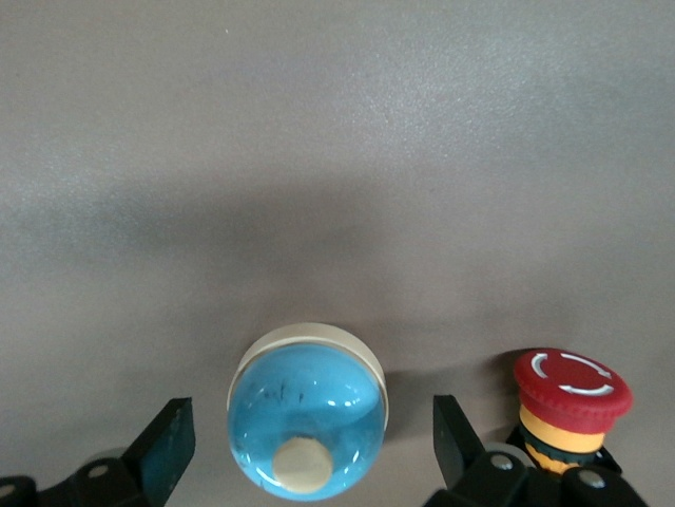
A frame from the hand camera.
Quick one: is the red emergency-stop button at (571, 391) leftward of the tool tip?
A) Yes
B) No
B) No

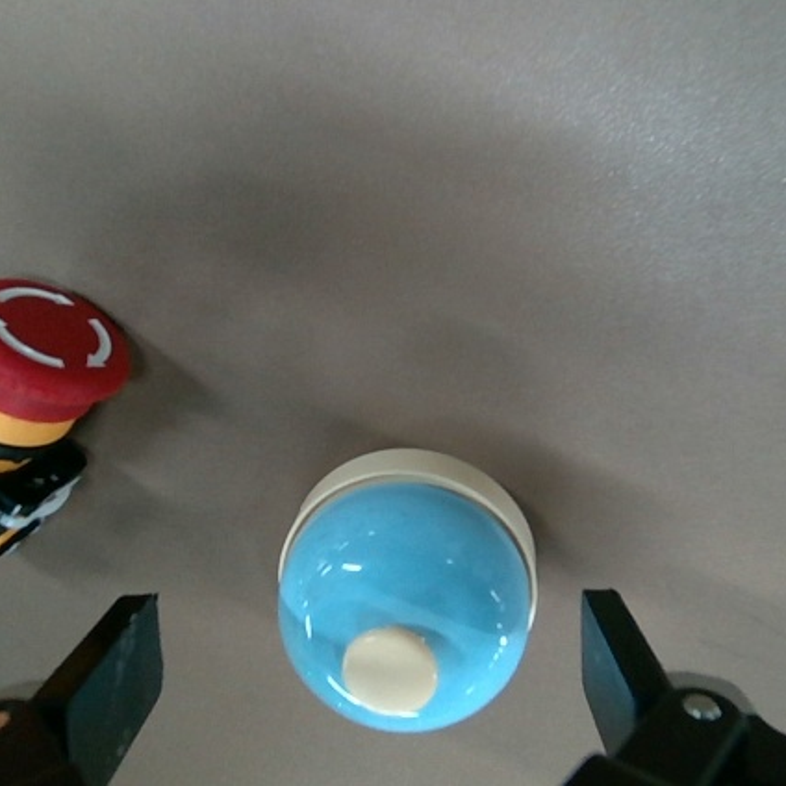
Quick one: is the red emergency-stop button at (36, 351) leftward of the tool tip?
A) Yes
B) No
A) Yes

